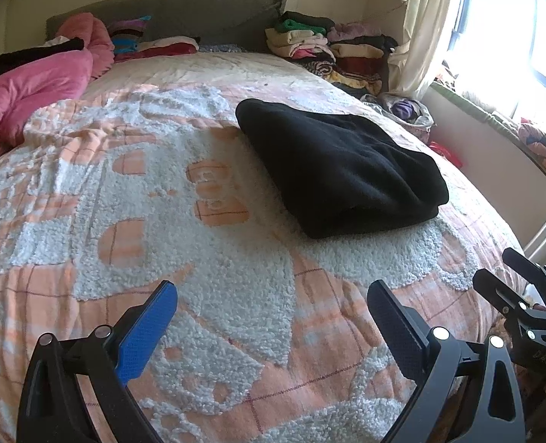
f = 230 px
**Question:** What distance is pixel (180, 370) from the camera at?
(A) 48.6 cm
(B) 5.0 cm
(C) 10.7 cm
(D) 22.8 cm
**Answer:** (C) 10.7 cm

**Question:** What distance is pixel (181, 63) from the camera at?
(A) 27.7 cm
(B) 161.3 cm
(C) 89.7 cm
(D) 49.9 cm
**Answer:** (C) 89.7 cm

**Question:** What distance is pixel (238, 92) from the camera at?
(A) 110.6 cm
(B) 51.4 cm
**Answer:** (B) 51.4 cm

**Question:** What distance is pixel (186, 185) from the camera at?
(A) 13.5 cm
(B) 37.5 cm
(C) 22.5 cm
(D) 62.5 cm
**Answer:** (C) 22.5 cm

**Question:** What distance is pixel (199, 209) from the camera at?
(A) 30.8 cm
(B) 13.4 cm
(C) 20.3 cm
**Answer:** (C) 20.3 cm

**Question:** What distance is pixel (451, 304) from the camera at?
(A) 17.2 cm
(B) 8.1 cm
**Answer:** (A) 17.2 cm

